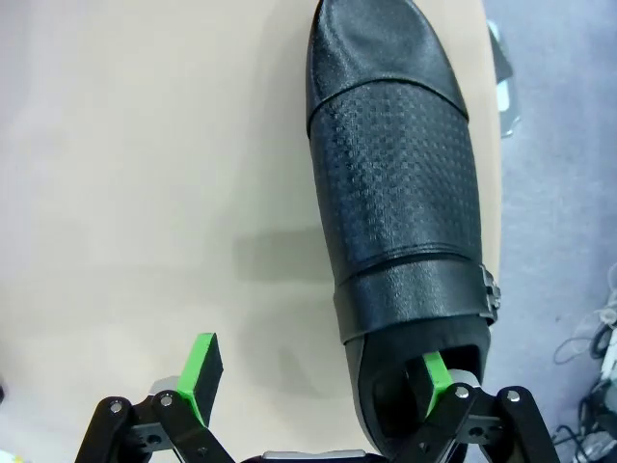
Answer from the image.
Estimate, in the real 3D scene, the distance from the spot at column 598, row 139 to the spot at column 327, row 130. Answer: 154.4 centimetres
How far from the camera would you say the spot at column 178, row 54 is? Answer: 16.7 centimetres
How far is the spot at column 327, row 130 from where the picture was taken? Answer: 14.5 centimetres
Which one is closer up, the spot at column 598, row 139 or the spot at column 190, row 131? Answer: the spot at column 190, row 131
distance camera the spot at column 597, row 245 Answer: 120.7 centimetres
